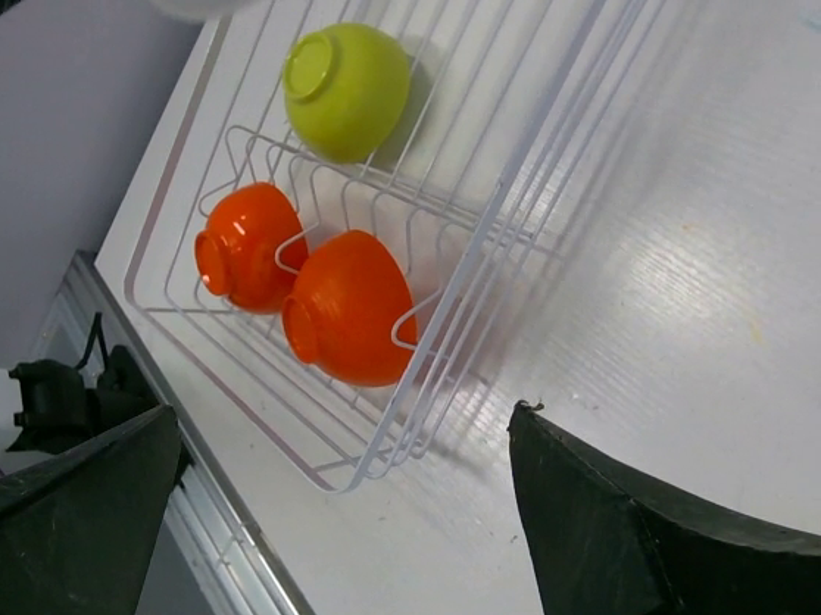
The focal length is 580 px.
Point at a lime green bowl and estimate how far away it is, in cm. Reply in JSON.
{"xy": [345, 74], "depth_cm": 43.1}
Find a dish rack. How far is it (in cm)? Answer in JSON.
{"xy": [465, 194], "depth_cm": 43.7}
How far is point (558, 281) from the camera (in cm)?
38.6
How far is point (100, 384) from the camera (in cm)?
71.1
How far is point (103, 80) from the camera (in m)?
0.69
